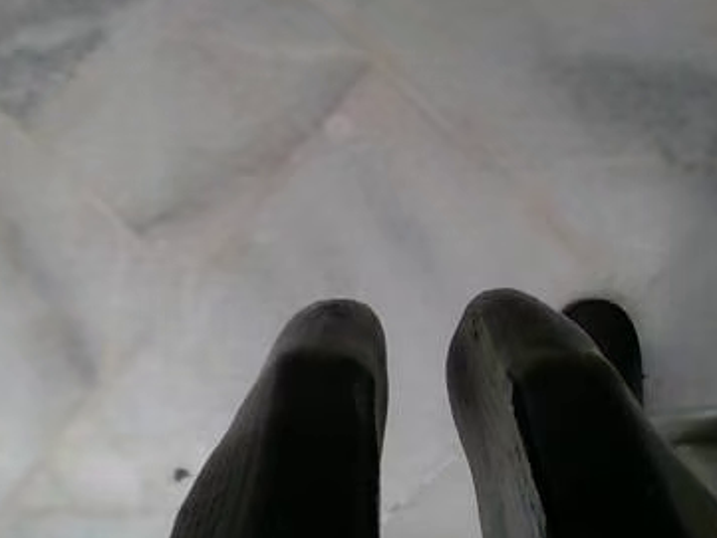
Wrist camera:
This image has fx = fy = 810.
- What's the distance from my viewpoint to the spot at column 608, row 145? Reply in plain English.
- From the viewpoint of this photo, the spot at column 608, row 145 is 61.8 centimeters away.
- Point to the floor, then give the depth in cm. Don't guess: give "None" if it isn't shown.
- column 116, row 96, 70.1 centimeters
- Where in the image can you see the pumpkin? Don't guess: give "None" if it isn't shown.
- None
- What's the range from the camera to the spot at column 157, row 427? Reply in plain English.
- The z-distance from the camera to the spot at column 157, row 427 is 70.2 centimeters.
